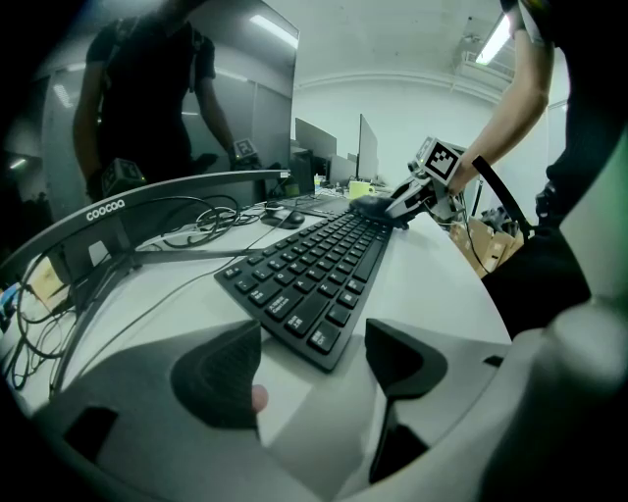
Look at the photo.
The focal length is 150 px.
the depth at the spot at column 324, row 112?
A: 2386mm B: 1518mm
=> A
What depth would a depth sensor at the camera report for the spot at column 314, row 203?
A: 502mm B: 771mm
=> A
depth of the keyboard at column 315, row 275
A: 78mm B: 140mm
=> B
